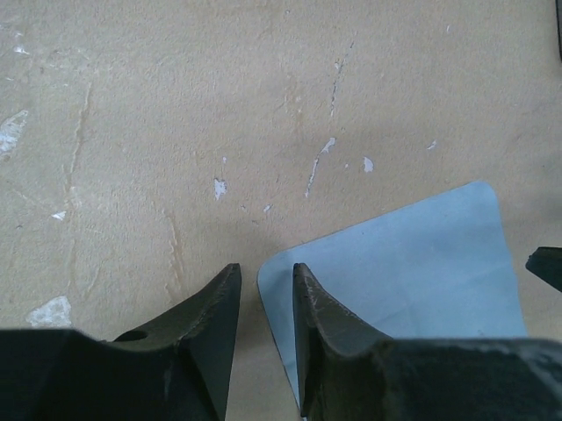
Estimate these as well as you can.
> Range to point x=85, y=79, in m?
~0.134 m
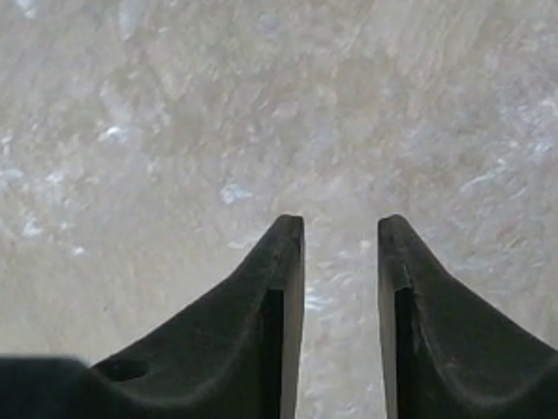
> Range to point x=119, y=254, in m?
~0.225 m
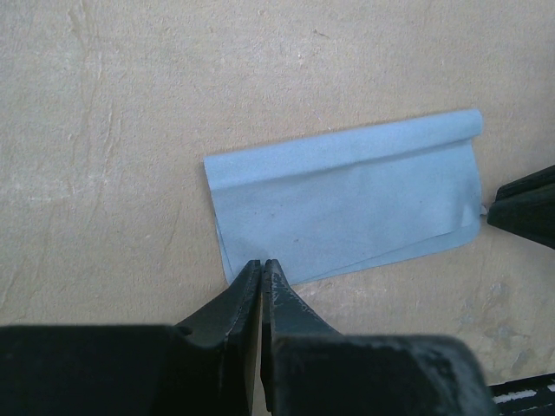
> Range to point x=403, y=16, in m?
~0.166 m
